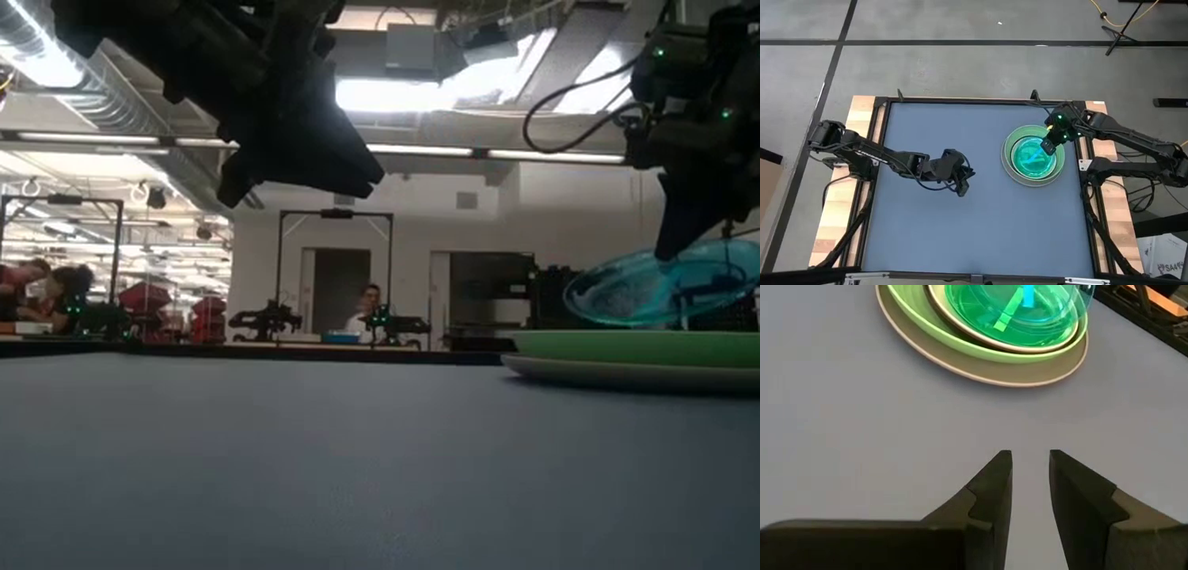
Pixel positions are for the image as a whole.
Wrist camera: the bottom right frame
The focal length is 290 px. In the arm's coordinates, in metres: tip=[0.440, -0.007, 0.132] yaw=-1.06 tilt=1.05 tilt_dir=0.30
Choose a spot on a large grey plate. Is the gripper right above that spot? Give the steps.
Large grey plate: pixel (1008, 373)
Where the gripper would land: (950, 547)
Gap right in the image: about 0.037 m
Gap up in the image: about 0.165 m
Image right, in the arm's axes = (cos(yaw), sin(yaw)) = (cos(-1.06), sin(-1.06)) = (0.489, -0.872)
Image up, in the arm's axes = (-sin(yaw), cos(yaw)) = (0.872, 0.489)
Move = gap right * image right + gap up * image up = 0.037 * (0.489, -0.872) + 0.165 * (0.872, 0.489) = (0.162, 0.048) m
Goal = tip + move = (0.440, -0.007) + (0.162, 0.048) = (0.602, 0.041) m
Distance to move = sqrt(0.162^2 + 0.048^2) = 0.169 m
Lined up (within 0.02 m)? 0.169 >= 0.02, so no
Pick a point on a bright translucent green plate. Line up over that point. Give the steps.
Bright translucent green plate: pixel (999, 307)
Where the gripper would land: (950, 547)
Gap right in the image: about 0.023 m
Gap up in the image: about 0.261 m
Image right, in the arm's axes = (cos(yaw), sin(yaw)) = (cos(-1.06), sin(-1.06)) = (0.489, -0.872)
Image up, in the arm's axes = (-sin(yaw), cos(yaw)) = (0.872, 0.489)
Move = gap right * image right + gap up * image up = 0.023 * (0.489, -0.872) + 0.261 * (0.872, 0.489) = (0.239, 0.108) m
Goal = tip + move = (0.440, -0.007) + (0.239, 0.108) = (0.679, 0.101) m
Distance to move = sqrt(0.239^2 + 0.108^2) = 0.262 m
Lined up before the move (within 0.02 m)? 0.262 >= 0.02, so no
